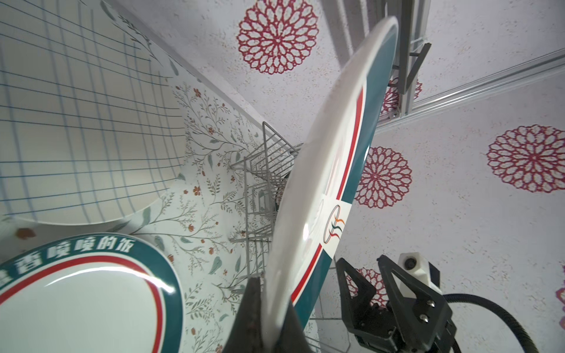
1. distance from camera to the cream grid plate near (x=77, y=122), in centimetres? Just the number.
21.5
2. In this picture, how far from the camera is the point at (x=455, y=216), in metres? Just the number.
0.559
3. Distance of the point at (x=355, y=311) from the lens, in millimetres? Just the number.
262
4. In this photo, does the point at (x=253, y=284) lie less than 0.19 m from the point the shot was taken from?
Yes.
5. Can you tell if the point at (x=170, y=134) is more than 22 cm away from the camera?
Yes.
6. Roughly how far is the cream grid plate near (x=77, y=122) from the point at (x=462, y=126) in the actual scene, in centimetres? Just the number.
87.6
